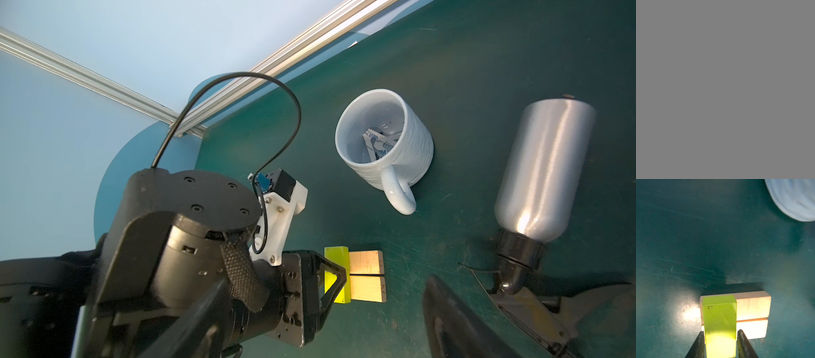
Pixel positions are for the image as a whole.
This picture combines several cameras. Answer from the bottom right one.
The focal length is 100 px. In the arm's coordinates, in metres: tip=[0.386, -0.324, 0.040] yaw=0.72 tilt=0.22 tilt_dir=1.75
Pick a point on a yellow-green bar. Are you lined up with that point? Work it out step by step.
Yellow-green bar: pixel (719, 318)
Spot straight below the gripper: (719, 335)
Offset right in the image: about -0.001 m
Offset up in the image: about 0.022 m
Image right, in the arm's axes = (cos(yaw), sin(yaw)) = (cos(0.72), sin(0.72)) = (0.752, 0.659)
Image up, in the arm's axes = (-sin(yaw), cos(yaw)) = (-0.659, 0.752)
Move = offset right * image right + offset up * image up = -0.001 * (0.752, 0.659) + 0.022 * (-0.659, 0.752) = (-0.015, 0.016) m
Goal = tip + move = (0.386, -0.324) + (-0.015, 0.016) = (0.371, -0.308) m
Length of the move = sqrt((-0.015)^2 + 0.016^2) = 0.022 m
Lined up (within 0.02 m)? 0.022 >= 0.02, so no
